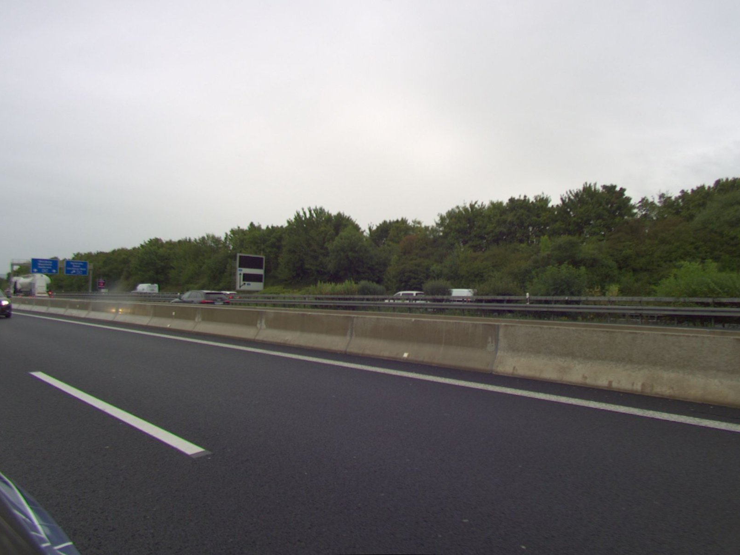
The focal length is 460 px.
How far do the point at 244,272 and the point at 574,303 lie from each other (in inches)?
2380

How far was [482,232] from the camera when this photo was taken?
5687 centimetres

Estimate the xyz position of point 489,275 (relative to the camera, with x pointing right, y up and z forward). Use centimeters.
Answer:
(1284, 20, 4912)

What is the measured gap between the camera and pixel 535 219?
5191 centimetres

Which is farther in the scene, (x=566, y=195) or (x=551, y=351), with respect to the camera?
(x=566, y=195)

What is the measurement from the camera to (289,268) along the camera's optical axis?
245 ft

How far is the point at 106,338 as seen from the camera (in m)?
13.9

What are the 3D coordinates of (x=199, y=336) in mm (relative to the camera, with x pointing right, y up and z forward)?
(-5055, -1692, 13974)

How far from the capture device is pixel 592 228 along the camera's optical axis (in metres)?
46.9

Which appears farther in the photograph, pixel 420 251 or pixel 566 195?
pixel 420 251

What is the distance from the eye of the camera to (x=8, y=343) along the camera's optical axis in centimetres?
1293

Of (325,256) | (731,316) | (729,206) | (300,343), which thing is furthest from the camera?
(325,256)

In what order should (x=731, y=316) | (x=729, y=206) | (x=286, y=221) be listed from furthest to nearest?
1. (x=286, y=221)
2. (x=729, y=206)
3. (x=731, y=316)

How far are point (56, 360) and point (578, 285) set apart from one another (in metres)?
22.7

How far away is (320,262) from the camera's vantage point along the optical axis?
226 ft

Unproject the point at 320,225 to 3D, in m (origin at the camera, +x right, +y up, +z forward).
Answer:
(-7.83, 8.11, 73.87)

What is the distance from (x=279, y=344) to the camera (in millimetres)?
11500

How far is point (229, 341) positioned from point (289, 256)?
2456 inches

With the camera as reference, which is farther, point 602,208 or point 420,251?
point 420,251

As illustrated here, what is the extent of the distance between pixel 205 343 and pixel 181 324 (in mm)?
3771

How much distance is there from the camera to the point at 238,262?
244 ft

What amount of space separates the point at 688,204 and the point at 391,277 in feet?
109

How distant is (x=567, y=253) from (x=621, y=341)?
129 feet
